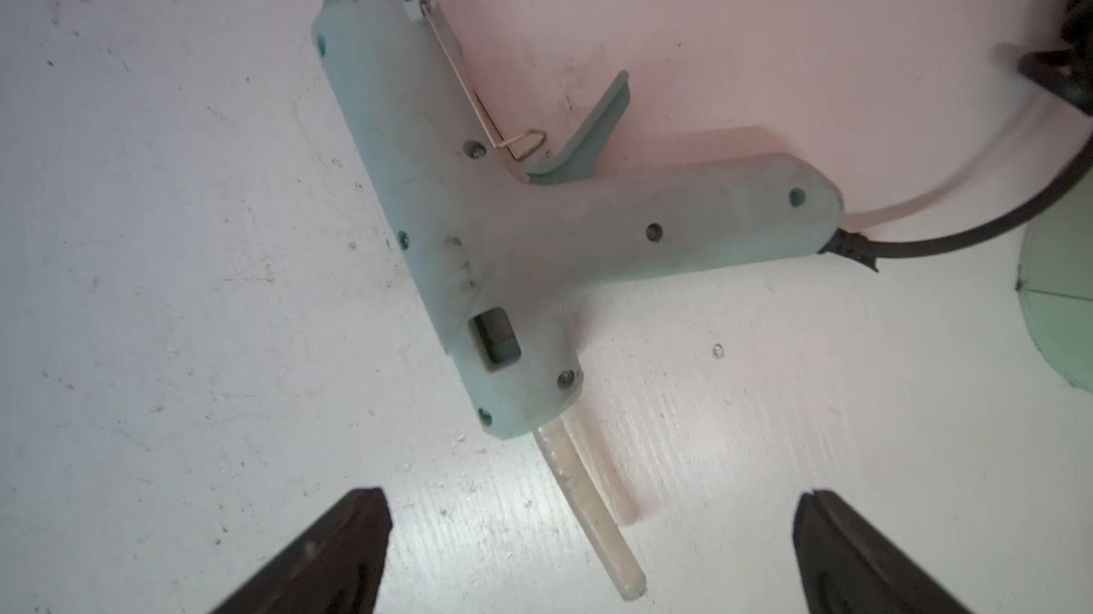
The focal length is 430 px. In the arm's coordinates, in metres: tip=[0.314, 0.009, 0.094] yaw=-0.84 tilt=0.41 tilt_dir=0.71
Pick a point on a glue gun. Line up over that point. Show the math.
Glue gun: at (514, 228)
Where the gripper would land: (600, 386)
Offset right in the picture ≈ -0.029 m
Offset up in the picture ≈ 0.061 m
Picture right, in the arm's axes = (cos(yaw), sin(yaw)) = (cos(-0.84), sin(-0.84)) = (0.667, -0.745)
Picture up, in the arm's axes = (-sin(yaw), cos(yaw)) = (0.745, 0.667)
Move = offset right × picture right + offset up × picture up = -0.029 × (0.667, -0.745) + 0.061 × (0.745, 0.667) = (0.026, 0.062) m
Target = tip + move = (0.314, 0.009) + (0.026, 0.062) = (0.340, 0.071) m
Length of the move = √(0.026² + 0.062²) = 0.067 m
Already lined up (within 0.02 m)? 0.067 ≥ 0.02, so no
